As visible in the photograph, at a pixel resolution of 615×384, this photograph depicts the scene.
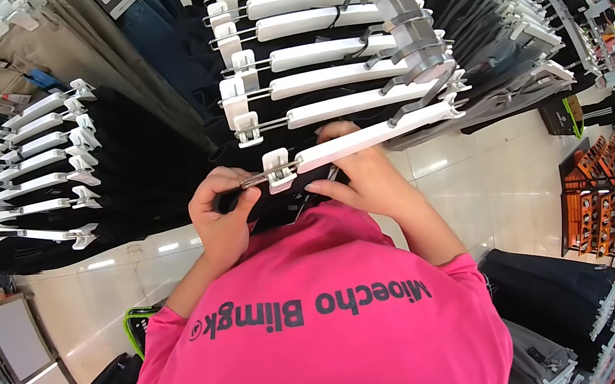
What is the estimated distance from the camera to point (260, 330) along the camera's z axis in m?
0.20

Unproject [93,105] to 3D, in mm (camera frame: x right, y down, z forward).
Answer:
(-308, -124, 257)

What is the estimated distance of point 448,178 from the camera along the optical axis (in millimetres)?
1522

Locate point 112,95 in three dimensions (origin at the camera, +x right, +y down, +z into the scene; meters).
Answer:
(-0.297, -0.147, 0.284)

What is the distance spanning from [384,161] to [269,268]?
0.575 ft

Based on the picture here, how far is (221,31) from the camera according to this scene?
0.708 ft

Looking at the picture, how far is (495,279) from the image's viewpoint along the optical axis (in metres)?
1.37

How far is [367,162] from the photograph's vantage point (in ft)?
0.89

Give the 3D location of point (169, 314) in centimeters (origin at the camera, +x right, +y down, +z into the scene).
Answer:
(-18.9, 17.8, 29.1)

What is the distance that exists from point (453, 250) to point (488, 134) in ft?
5.50

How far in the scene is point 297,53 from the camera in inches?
8.76

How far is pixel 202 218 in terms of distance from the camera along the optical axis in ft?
0.79

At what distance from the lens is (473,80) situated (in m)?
0.53

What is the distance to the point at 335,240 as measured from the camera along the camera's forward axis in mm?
352
